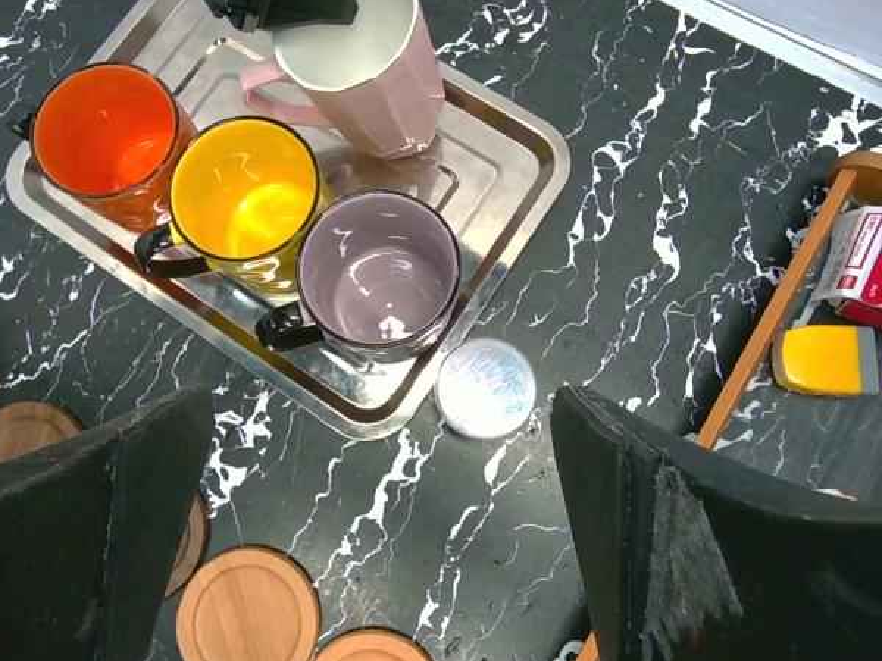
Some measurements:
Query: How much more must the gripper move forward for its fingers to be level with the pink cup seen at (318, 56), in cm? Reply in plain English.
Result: Ignoring sideways offset, the pink cup seen at (318, 56) is ahead of the fingertips along the gripper's pointing direction by 24.1 cm.
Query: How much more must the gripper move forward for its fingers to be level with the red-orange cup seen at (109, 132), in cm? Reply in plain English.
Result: Ignoring sideways offset, the red-orange cup seen at (109, 132) is ahead of the fingertips along the gripper's pointing direction by 26.7 cm.
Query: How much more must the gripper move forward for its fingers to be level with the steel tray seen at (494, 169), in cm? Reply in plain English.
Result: Ignoring sideways offset, the steel tray is ahead of the fingertips along the gripper's pointing direction by 26.8 cm.
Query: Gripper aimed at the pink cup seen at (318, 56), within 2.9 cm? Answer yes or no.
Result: no
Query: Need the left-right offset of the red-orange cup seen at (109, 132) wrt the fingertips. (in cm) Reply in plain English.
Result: Lining my fingers up with the red-orange cup seen at (109, 132) takes a sideways move of 19.0 cm left.
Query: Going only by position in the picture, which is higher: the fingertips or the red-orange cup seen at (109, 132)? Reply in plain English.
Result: The red-orange cup seen at (109, 132) is higher in the picture.
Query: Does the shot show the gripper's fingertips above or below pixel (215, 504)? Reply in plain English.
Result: In the shot, the gripper's fingertips are above pixel (215, 504).
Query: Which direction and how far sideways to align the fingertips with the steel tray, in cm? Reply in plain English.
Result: The lateral move that lines the hand up with the steel tray is 7.1 cm right.
